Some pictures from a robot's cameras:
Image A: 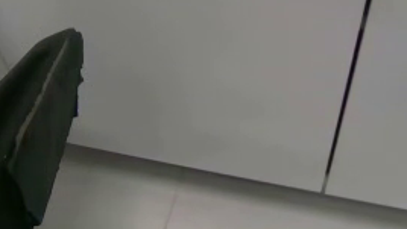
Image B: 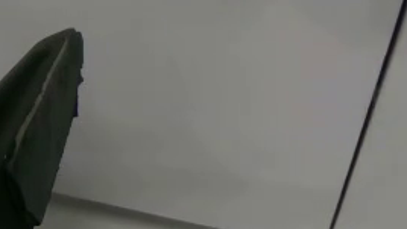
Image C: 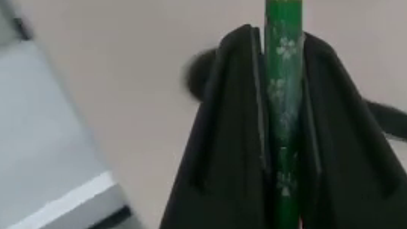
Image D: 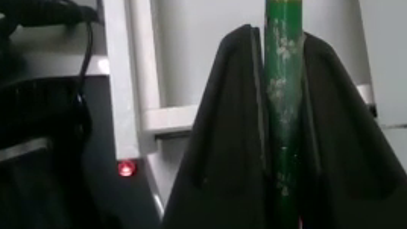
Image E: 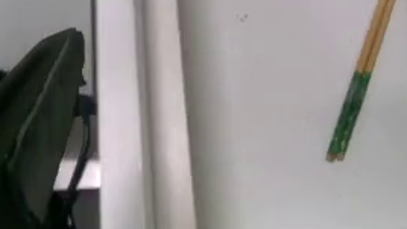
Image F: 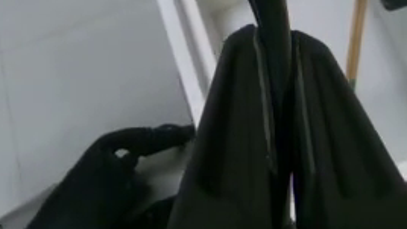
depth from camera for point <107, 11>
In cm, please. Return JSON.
{"result_cm": 114.2}
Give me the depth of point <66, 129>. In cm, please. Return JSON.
{"result_cm": 112.8}
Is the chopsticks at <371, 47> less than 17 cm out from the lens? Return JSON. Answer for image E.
{"result": false}
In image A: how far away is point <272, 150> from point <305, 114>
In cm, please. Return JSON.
{"result_cm": 8.2}
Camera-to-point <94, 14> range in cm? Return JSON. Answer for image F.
{"result_cm": 115.0}
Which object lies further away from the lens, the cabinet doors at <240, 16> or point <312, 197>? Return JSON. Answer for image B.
{"result": "point <312, 197>"}
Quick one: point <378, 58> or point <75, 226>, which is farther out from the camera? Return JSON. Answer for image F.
{"result": "point <75, 226>"}
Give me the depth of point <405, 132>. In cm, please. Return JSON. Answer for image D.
{"result_cm": 37.4}
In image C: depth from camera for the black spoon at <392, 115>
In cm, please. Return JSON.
{"result_cm": 30.8}
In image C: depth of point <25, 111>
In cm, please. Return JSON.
{"result_cm": 72.6}
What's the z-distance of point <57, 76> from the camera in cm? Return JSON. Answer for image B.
{"result_cm": 10.6}
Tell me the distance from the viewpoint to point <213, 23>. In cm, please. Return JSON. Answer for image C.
{"result_cm": 33.9}
